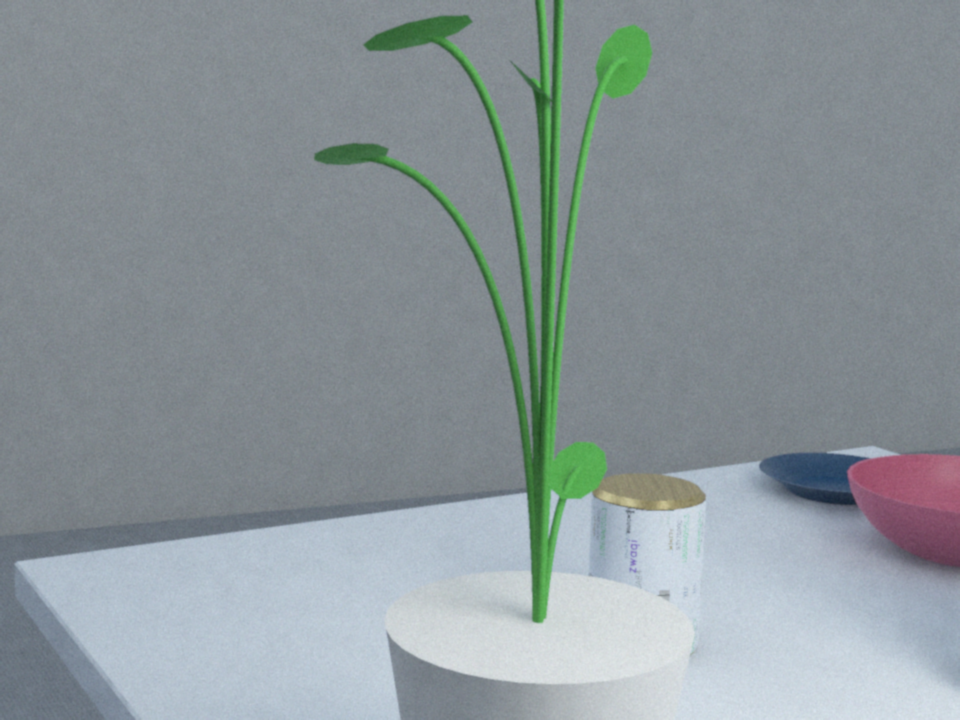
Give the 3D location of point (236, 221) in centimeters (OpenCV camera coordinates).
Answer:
(-64.3, -36.6, 384.2)

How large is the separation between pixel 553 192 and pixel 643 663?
201 millimetres

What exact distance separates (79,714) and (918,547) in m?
1.99

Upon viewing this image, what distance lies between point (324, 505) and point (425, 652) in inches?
137.98

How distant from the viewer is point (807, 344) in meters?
4.65

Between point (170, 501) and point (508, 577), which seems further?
point (170, 501)

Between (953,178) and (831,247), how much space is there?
514 millimetres

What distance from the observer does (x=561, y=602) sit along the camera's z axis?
26.91 inches

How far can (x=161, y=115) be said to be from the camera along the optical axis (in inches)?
146.27

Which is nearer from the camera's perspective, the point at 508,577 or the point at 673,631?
the point at 673,631

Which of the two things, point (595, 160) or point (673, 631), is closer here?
point (673, 631)

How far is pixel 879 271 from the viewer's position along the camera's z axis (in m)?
4.71

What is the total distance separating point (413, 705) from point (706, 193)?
3.89 m

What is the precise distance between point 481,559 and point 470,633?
19.49 inches

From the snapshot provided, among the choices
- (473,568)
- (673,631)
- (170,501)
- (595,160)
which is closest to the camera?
(673,631)

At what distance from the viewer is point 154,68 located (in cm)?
368.7

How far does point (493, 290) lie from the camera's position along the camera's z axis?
628 mm

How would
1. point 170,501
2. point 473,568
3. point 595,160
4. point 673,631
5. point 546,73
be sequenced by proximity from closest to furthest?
point 546,73
point 673,631
point 473,568
point 170,501
point 595,160

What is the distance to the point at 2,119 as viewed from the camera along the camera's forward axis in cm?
356.5

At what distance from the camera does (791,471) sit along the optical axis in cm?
138.9

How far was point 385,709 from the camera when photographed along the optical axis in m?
0.86

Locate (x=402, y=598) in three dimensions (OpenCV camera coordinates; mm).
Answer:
(-36, 112, 683)

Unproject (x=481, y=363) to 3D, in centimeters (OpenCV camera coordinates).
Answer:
(0.4, 1.0, 420.2)
